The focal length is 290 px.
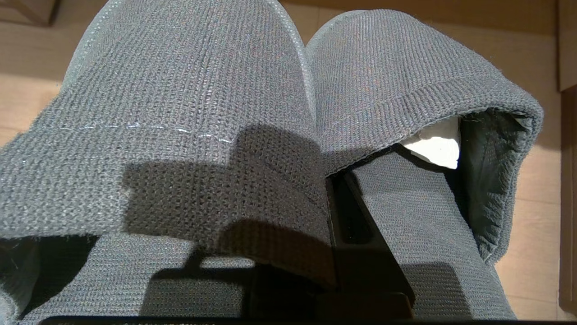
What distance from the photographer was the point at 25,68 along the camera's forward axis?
65.1 cm

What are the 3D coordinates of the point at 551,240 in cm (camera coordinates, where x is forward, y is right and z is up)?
(58.2, 52.8, -15.7)

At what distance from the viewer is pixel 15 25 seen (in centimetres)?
66.7

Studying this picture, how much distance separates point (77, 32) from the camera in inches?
26.08

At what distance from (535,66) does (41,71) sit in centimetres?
110.2

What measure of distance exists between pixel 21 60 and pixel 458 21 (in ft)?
3.266

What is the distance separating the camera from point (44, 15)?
652mm

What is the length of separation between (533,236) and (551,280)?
0.287 ft

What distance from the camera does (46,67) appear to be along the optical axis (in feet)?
2.137

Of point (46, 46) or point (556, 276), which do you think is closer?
point (556, 276)

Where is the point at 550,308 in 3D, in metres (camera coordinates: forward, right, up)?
(0.563, 0.508, -0.285)

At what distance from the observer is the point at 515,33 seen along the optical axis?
645mm

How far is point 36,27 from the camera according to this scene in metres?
0.667

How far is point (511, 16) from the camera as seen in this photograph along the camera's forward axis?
65.2 centimetres

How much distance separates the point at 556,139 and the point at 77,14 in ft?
3.619

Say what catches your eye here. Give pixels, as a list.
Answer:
- grey-blue slippers (190, 117)
